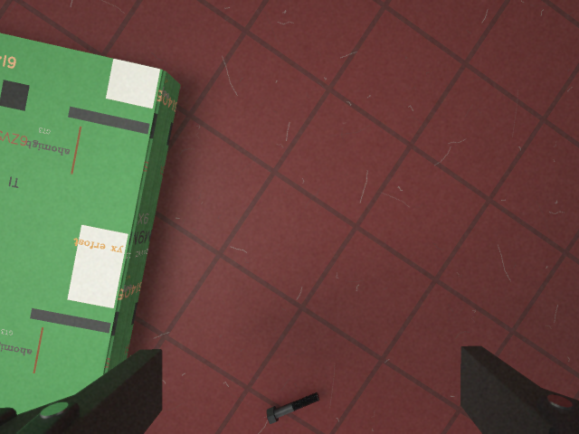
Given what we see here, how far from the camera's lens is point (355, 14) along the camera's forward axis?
0.13m

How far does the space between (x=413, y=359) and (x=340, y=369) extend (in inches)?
1.42

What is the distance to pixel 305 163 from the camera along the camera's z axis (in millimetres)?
138

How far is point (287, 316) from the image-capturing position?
0.464 ft

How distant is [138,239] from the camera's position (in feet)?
0.45

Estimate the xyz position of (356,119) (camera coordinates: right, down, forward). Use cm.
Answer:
(3.2, -4.6, 13.6)

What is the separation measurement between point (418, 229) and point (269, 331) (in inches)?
3.41

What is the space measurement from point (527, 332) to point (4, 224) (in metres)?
0.24

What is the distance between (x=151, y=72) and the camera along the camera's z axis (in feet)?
0.42

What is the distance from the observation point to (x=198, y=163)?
142 millimetres

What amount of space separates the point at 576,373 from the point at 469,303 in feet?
0.22

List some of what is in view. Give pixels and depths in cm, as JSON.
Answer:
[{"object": "book", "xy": [41, 214], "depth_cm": 13.4}, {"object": "bolt", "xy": [290, 407], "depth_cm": 13.8}]

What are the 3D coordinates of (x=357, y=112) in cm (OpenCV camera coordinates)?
(3.3, -4.9, 13.5)

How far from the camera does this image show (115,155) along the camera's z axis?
13.0 centimetres

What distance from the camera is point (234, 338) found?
144 millimetres
